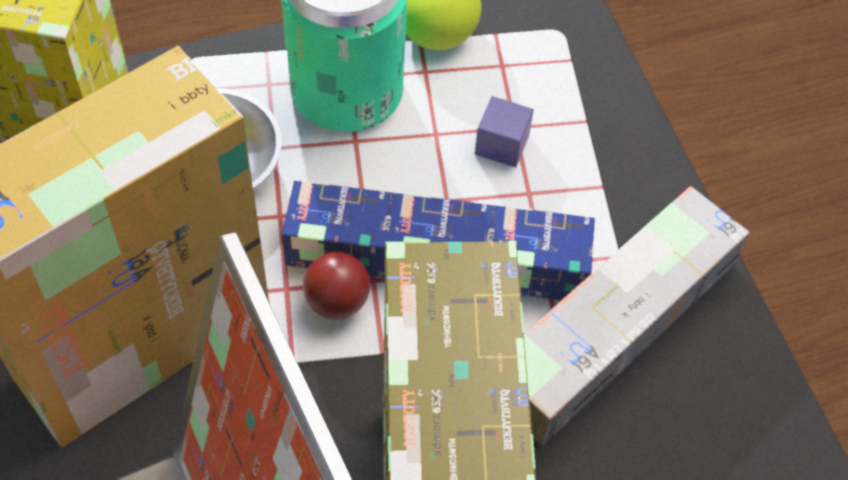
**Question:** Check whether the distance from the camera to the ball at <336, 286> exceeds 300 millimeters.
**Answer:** yes

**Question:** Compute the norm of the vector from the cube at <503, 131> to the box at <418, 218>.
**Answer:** 96 millimeters

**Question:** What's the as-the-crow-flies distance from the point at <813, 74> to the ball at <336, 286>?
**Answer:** 1352 millimeters

